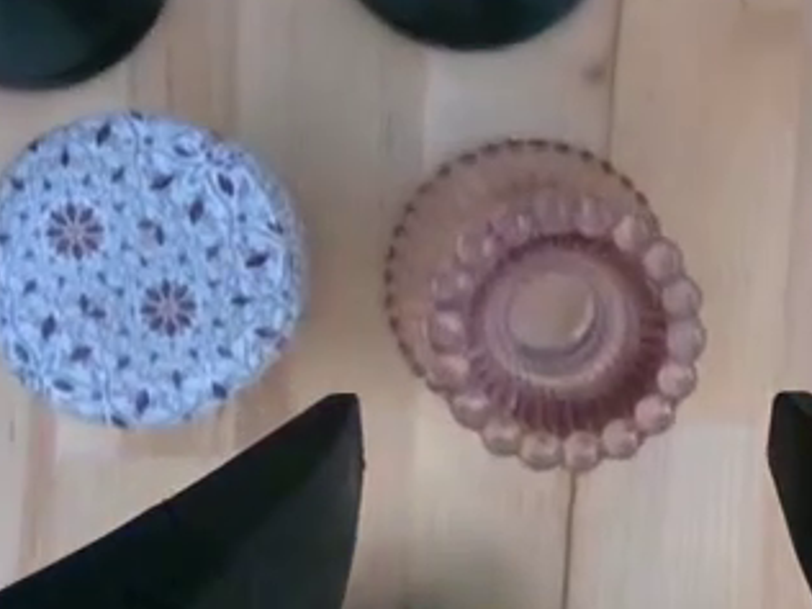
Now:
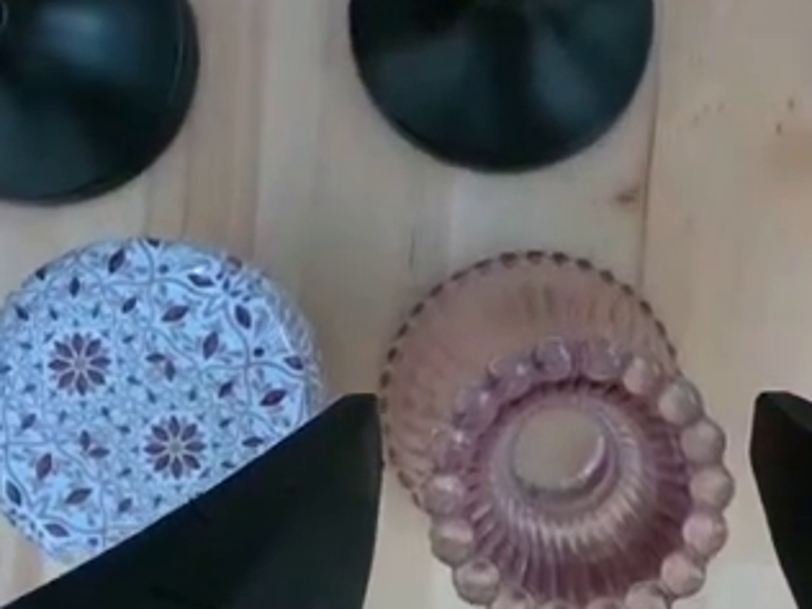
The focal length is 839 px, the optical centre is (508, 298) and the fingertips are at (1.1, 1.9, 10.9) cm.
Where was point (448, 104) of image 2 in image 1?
out of view
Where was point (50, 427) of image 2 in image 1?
[51, 291]
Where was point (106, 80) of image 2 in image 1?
out of view
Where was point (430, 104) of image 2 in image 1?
out of view
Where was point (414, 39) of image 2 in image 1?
out of view
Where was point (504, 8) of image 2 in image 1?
out of view
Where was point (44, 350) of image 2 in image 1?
[41, 220]
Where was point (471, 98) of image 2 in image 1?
out of view
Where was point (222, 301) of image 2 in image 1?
[205, 170]
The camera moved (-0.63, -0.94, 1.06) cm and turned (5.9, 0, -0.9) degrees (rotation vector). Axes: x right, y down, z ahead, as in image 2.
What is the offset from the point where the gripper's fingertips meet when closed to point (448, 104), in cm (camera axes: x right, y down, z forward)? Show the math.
Match in image 1: out of view, so can't triangulate
Depth by eye ~ 18.5 cm
Right of the camera = (x - centre x) * depth / focal length = (448 - 508) * 18.5 / 839 = -1.3 cm
Down from the camera = (y - centre y) * depth / focal length = (104 - 298) * 18.5 / 839 = -4.3 cm
Offset = (right, down, depth) - fingertips = (-1.3, -4.3, 18.5) - (1.1, 1.9, 10.9) = (-2.4, -6.2, 7.6) cm
Between the fingers? no
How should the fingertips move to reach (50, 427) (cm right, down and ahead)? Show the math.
Match in image 1: (51, 291)
Lens distortion: small
With the camera's turn undone = (51, 291) rotated by (-5.9, 0, 0.9) degrees = (49, 370)
Disparity in y = 370 - 427 = -57 px
Pixels from centre = 370 - 298 = 72 px
Depth = (focal length * move down - pixels from centre * move ahead) / disparity = (839 * (-0.94) - 72 * 1.06) / (-57) = (-788.66 - 76.32) / (-57) = -864.98 / (-57) = 15.2 cm
Right of the camera = (x - centre x) * depth / focal length = (50 - 508) * 15.2 / 839 = -8.3 cm
Down from the camera = (y - centre y) * depth / focal length = (427 - 298) * 15.2 / 839 = 2.3 cm
Offset = (right, down, depth) - fingertips = (-8.3, 2.3, 15.2) - (1.1, 1.9, 10.9) = (-9.4, 0.4, 4.3) cm
Between the fingers? no
